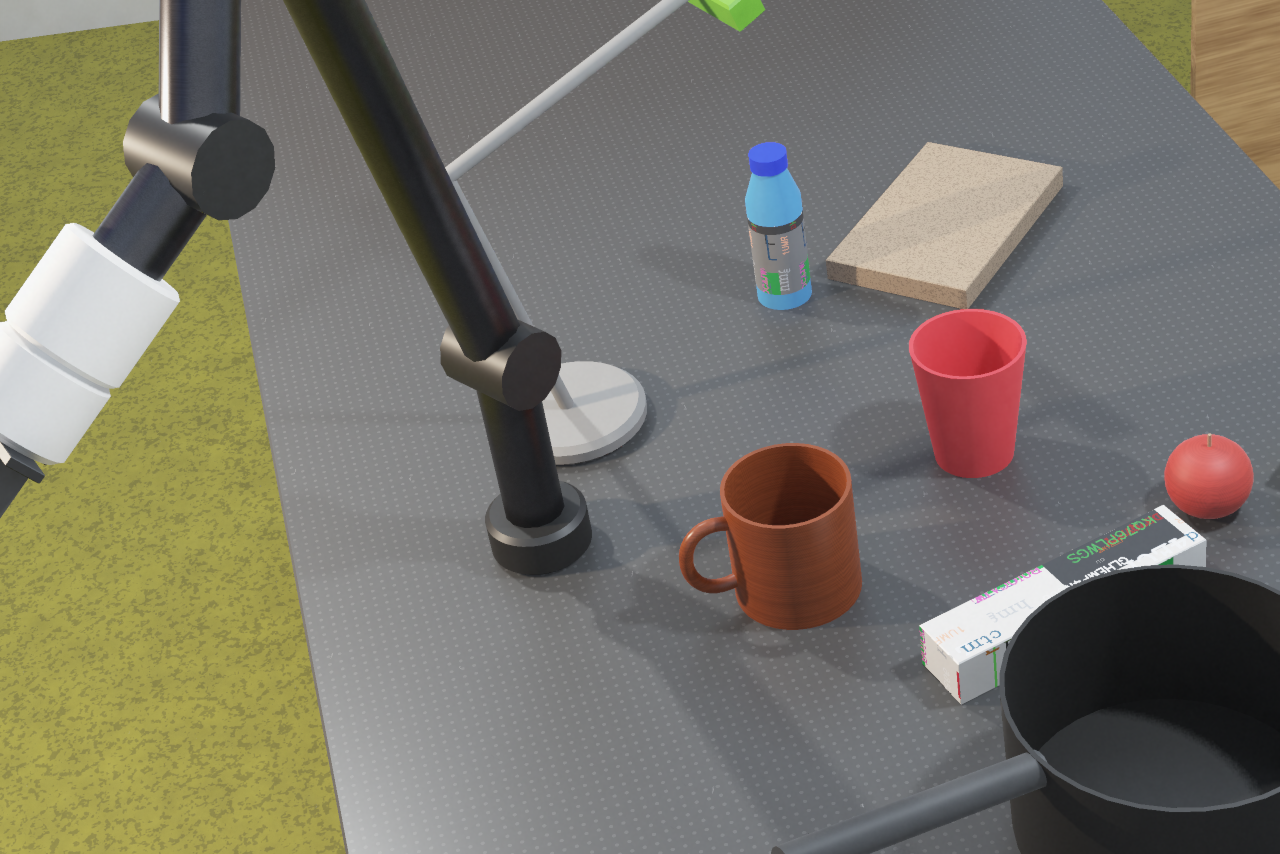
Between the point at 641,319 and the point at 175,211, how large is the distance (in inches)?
27.01

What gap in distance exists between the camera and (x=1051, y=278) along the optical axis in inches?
71.59

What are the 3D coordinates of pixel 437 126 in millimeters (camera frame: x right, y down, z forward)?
(-195, -289, 2153)

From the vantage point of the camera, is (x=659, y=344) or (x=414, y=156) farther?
(x=659, y=344)

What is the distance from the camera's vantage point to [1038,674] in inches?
54.48

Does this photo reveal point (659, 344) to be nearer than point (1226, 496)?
No

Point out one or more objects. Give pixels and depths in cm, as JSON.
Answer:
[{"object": "mug", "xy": [785, 558], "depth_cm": 150.0}, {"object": "box", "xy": [945, 225], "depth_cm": 186.3}]

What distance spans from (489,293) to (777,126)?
0.654 m

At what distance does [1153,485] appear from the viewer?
1.605m

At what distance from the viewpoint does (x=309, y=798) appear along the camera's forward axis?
8.215ft

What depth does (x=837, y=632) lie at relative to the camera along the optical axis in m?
1.533

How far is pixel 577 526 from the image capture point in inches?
63.43

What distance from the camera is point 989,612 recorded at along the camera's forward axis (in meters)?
1.473

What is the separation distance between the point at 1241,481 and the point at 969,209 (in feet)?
1.401

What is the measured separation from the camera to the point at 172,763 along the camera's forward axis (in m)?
2.578

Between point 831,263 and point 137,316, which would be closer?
point 137,316

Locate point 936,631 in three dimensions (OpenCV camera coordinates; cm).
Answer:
(19.4, 13.4, 146.6)

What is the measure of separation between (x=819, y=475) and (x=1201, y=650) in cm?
29.4
